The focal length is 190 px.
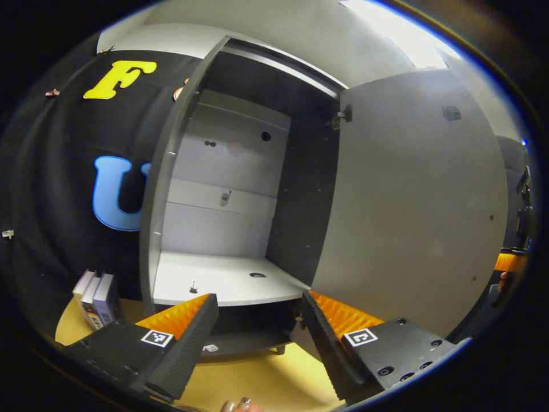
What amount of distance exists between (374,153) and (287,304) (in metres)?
0.474

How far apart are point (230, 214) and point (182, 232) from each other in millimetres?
166

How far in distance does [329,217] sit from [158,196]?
1.151 ft

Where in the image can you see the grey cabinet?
(162, 189)

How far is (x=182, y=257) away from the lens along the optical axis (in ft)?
1.531

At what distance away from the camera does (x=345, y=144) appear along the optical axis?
1.272ft

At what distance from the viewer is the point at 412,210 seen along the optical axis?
23.7cm

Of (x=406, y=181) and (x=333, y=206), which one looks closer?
(x=406, y=181)

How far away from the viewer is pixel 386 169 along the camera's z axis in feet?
0.950

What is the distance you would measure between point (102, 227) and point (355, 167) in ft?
2.724

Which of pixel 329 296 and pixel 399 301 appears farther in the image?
pixel 329 296

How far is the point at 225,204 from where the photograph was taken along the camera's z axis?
549 mm

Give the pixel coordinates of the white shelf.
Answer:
(220, 280)

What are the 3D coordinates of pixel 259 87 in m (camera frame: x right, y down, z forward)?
(-0.034, -0.403, 0.442)

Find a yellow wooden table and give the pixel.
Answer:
(261, 378)

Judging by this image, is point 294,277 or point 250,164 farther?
point 250,164

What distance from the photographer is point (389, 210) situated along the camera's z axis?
0.904ft

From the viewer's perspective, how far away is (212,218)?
0.534 m

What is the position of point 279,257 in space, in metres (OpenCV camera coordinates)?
(0.019, 0.184, 0.552)

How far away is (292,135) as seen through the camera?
2.040 feet
